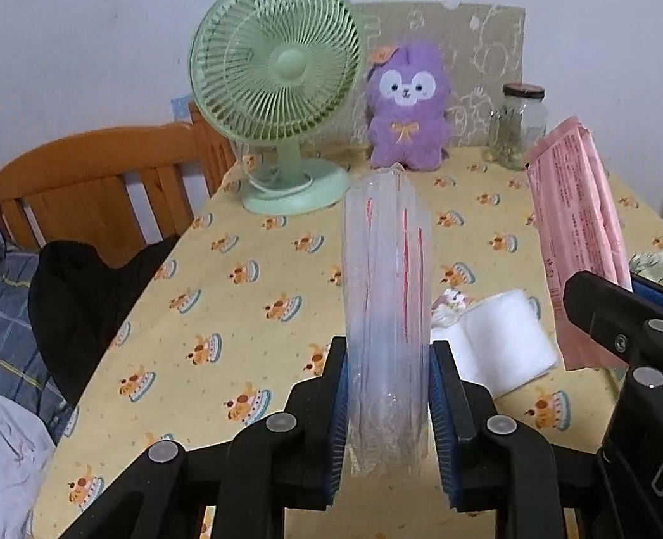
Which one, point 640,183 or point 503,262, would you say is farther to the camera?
point 640,183

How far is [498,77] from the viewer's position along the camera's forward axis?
60.5 centimetres

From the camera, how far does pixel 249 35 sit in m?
0.365

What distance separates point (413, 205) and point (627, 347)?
85 mm

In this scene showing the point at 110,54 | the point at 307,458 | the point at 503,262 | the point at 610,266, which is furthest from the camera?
the point at 110,54

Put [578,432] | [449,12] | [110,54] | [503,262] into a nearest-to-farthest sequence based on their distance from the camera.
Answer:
[578,432], [503,262], [449,12], [110,54]

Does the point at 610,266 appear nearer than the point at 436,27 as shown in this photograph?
Yes

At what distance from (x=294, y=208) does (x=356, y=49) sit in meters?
0.232

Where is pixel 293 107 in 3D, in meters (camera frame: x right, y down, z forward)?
(-0.048, -0.187, 0.427)

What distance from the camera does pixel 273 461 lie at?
0.071 metres

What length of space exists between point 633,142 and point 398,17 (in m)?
0.566

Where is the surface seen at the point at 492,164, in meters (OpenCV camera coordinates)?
(0.274, -0.180, 0.615)

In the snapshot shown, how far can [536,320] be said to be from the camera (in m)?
0.266

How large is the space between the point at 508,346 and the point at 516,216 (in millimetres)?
271

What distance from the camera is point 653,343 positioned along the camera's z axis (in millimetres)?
66

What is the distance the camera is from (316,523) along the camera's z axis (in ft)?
0.700

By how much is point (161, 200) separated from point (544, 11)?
2.847 ft

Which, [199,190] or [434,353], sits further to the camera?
[199,190]

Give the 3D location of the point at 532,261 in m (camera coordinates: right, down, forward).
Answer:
(0.221, -0.007, 0.392)

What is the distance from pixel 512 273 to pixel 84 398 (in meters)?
0.456

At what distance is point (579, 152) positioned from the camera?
11.2 centimetres

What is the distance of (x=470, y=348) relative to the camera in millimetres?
264

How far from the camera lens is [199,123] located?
688 mm
